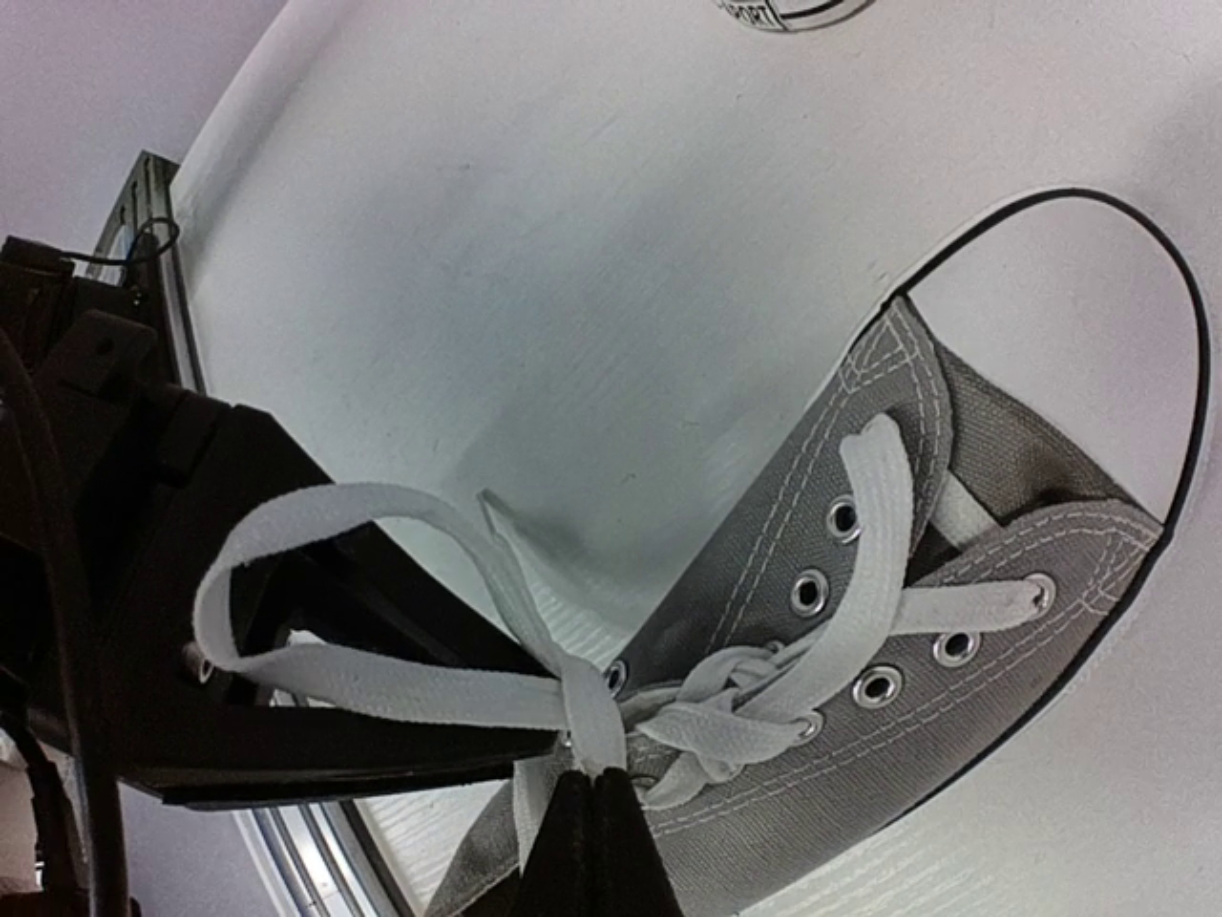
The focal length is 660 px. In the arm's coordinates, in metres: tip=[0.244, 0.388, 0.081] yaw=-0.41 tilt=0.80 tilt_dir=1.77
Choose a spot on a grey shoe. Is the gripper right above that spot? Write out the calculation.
Grey shoe: pixel (1016, 505)
Going straight down, the gripper lands at: (668, 756)
Offset right in the image ≈ 0.063 m
Offset up in the image ≈ 0.043 m
Image right, in the arm's axes = (cos(yaw), sin(yaw)) = (cos(-0.41), sin(-0.41)) = (0.917, -0.399)
Image up, in the arm's axes = (-sin(yaw), cos(yaw)) = (0.399, 0.917)
Move = offset right × image right + offset up × image up = 0.063 × (0.917, -0.399) + 0.043 × (0.399, 0.917) = (0.075, 0.014) m
New position = tip + move = (0.244, 0.388) + (0.075, 0.014) = (0.319, 0.402) m
Distance to move = √(0.075² + 0.014²) = 0.076 m
Lined up (within 0.02 m)? 0.076 ≥ 0.02, so no
